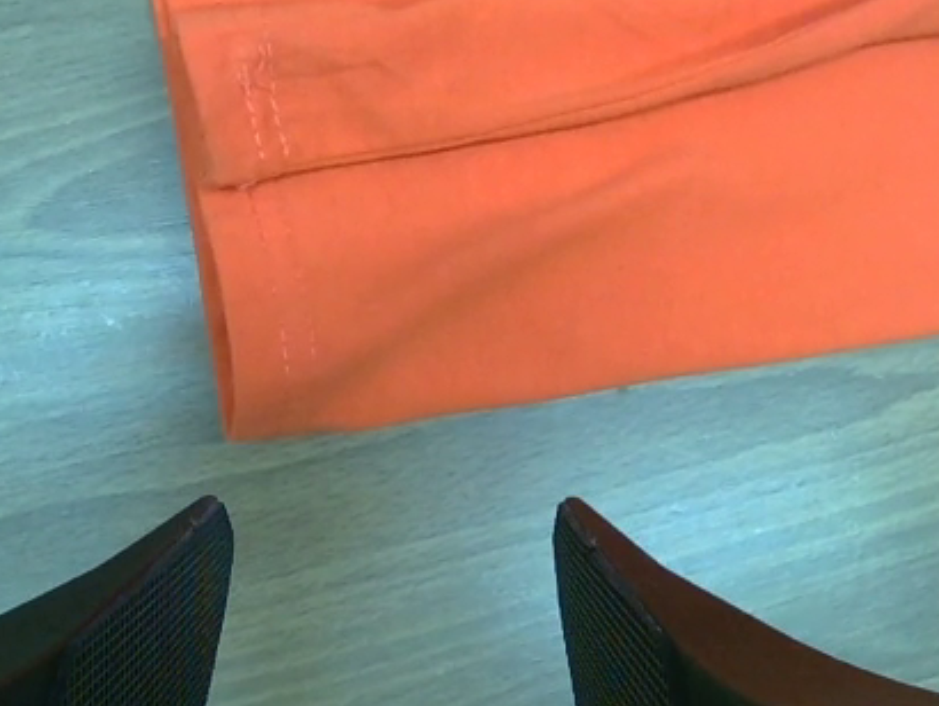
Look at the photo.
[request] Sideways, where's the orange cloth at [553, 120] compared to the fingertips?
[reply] 36 millimetres to the right
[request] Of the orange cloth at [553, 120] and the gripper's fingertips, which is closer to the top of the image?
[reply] The orange cloth at [553, 120]
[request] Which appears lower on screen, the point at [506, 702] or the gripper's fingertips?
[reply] The point at [506, 702]
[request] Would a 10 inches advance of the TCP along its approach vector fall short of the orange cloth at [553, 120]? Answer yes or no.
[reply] No
